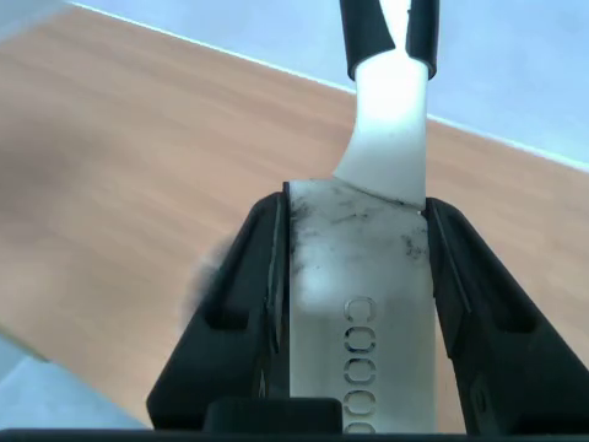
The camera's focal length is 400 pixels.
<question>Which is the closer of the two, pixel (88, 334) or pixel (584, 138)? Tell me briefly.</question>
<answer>Pixel (88, 334) is closer.</answer>
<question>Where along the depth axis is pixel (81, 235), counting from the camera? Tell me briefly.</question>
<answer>Pixel (81, 235) sits about 56.5 cm away.</answer>
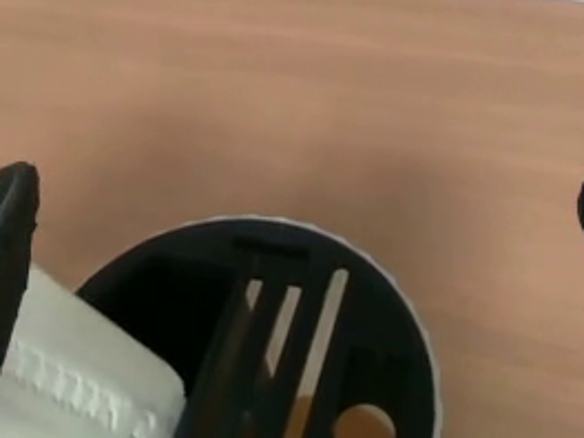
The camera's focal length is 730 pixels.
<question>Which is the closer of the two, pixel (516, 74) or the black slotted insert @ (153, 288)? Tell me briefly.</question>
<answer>The black slotted insert @ (153, 288) is closer.</answer>
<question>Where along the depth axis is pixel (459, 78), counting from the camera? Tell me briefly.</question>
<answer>Pixel (459, 78) sits about 62.6 cm away.</answer>
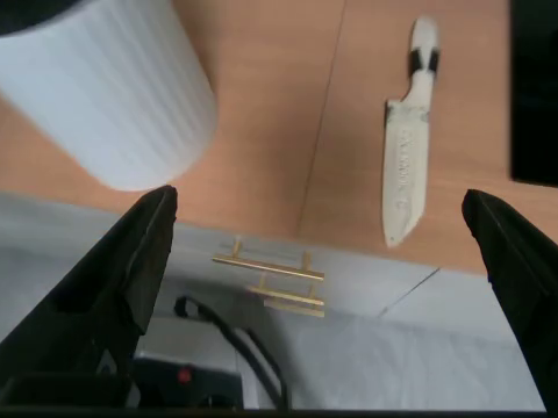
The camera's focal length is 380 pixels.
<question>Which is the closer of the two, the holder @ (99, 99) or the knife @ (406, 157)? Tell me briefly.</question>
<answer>The holder is closer.</answer>
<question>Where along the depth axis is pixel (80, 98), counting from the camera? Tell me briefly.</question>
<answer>Pixel (80, 98) sits about 25.9 cm away.</answer>
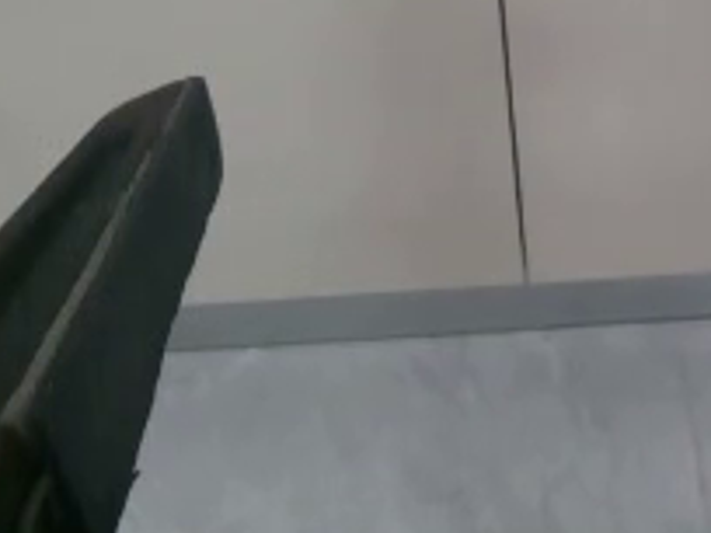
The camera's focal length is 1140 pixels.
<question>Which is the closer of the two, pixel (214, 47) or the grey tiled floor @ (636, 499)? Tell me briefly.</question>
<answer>Pixel (214, 47) is closer.</answer>
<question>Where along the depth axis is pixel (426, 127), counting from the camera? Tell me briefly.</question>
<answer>Pixel (426, 127) sits about 77.2 cm away.</answer>
